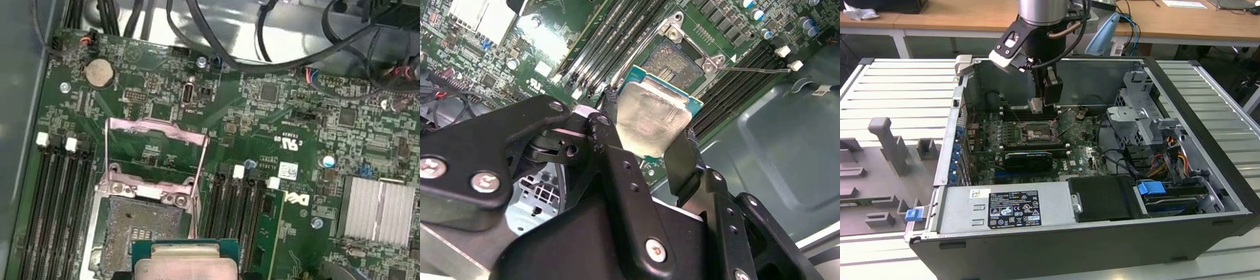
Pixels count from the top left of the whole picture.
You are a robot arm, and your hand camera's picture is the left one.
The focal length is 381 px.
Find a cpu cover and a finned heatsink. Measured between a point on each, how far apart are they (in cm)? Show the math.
Cpu cover: at (159, 129), depth ≈ 26.8 cm
Finned heatsink: at (377, 209), depth ≈ 25.6 cm
Offset across the image ≈ 15.8 cm
Depth offset = 26.8 − 25.6 = 1.2 cm
Straight-line distance = √(offset across the image² + depth offset²) = √(15.8² + 1.2²) = 15.8 cm
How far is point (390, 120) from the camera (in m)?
0.269
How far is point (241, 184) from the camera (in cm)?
26.2
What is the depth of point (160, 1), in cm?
29.2
